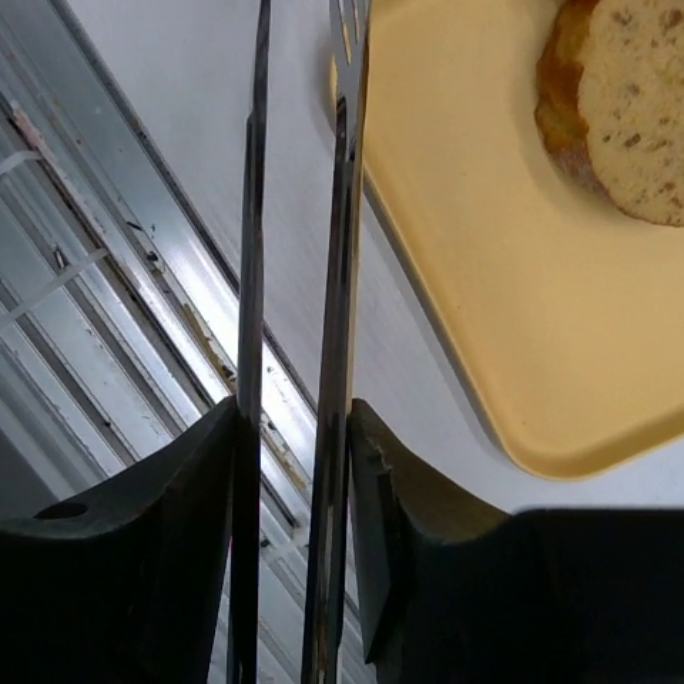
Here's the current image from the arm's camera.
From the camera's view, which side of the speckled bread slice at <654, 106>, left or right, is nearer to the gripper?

left

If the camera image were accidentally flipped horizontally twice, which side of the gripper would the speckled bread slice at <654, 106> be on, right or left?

right

